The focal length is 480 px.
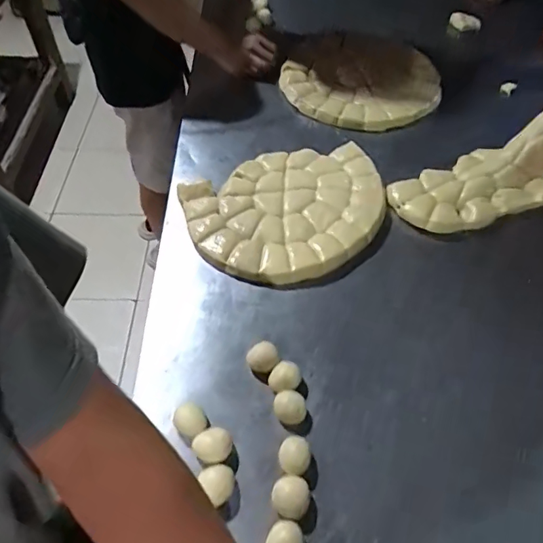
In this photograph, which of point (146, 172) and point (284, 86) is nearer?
point (284, 86)

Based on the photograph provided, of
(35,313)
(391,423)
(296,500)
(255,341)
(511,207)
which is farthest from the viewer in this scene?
(511,207)

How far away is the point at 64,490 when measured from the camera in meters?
0.287

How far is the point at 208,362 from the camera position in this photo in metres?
0.615

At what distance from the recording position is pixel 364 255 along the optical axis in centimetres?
69.4

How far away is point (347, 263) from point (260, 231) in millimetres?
137

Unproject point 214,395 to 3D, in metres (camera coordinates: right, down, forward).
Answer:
(-0.071, 0.153, 0.588)

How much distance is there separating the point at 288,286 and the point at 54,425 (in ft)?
1.433

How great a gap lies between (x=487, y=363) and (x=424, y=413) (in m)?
0.097

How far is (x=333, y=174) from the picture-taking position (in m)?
0.794

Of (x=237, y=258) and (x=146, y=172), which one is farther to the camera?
(x=146, y=172)

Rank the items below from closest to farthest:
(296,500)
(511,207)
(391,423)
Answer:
(296,500) → (391,423) → (511,207)

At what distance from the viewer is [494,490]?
1.681ft

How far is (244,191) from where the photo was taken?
760mm

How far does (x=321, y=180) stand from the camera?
773mm

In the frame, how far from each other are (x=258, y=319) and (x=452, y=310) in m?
0.255

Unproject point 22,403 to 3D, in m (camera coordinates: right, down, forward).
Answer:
(-0.132, 0.070, 0.252)

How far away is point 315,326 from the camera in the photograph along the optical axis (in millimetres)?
633

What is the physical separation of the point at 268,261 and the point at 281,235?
0.048 metres

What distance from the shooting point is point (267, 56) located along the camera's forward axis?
38.36 inches

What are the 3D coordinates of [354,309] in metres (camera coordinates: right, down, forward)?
(0.112, 0.051, 0.642)

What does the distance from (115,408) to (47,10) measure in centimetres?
268.0

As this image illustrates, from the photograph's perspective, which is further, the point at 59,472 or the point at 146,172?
the point at 146,172
